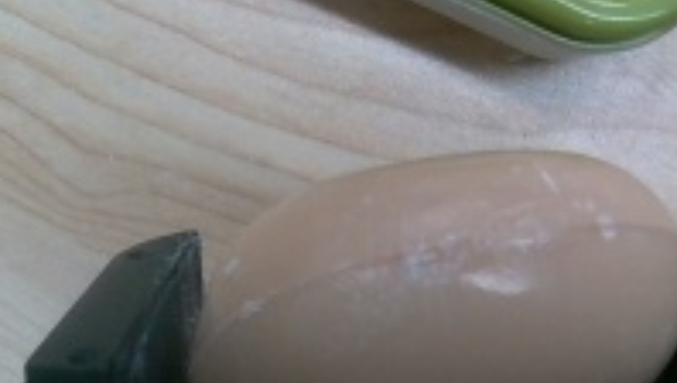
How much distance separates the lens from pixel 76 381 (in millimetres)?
67

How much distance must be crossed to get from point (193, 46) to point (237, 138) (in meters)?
0.02

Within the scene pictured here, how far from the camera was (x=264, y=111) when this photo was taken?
0.16 meters

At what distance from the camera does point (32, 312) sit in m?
0.16

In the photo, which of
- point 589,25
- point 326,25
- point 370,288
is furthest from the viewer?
point 326,25

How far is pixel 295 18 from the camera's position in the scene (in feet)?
0.52

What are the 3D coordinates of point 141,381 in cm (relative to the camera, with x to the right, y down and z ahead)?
(-1.9, 1.9, 7.2)

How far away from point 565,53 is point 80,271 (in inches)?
4.31

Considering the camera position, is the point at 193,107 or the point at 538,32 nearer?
the point at 538,32

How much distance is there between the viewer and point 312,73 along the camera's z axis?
161 mm

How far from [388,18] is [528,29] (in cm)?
3.9

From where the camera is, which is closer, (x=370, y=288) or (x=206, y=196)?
(x=370, y=288)

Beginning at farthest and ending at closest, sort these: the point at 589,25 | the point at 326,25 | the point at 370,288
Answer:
the point at 326,25, the point at 589,25, the point at 370,288

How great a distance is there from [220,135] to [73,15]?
38 millimetres

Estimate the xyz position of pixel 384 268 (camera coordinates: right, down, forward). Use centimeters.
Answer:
(0.4, 0.7, 6.8)

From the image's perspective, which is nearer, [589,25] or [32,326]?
[589,25]

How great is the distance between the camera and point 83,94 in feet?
0.53

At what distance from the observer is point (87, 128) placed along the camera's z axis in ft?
0.53

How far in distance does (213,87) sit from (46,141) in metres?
0.04

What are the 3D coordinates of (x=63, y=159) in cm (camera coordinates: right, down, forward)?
(-5.8, -0.7, 16.1)

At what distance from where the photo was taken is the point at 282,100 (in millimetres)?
161

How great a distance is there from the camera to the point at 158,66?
0.16 metres
